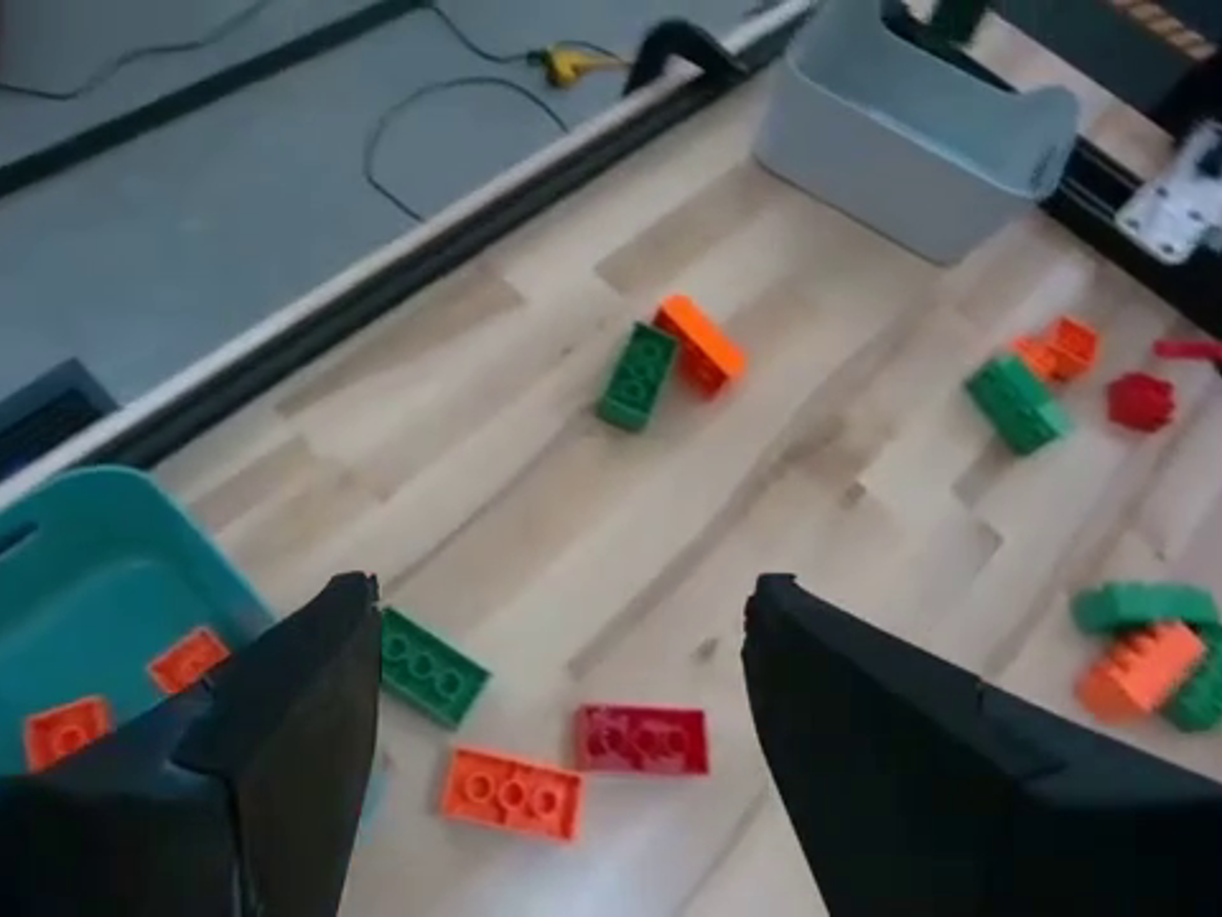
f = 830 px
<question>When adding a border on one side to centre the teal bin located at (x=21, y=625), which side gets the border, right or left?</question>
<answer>left</answer>
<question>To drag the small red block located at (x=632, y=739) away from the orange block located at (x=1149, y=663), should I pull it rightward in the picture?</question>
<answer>no</answer>
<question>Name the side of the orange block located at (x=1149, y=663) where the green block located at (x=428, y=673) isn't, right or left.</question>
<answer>right</answer>
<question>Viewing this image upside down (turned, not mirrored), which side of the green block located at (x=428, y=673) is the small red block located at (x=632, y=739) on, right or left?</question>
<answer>left</answer>
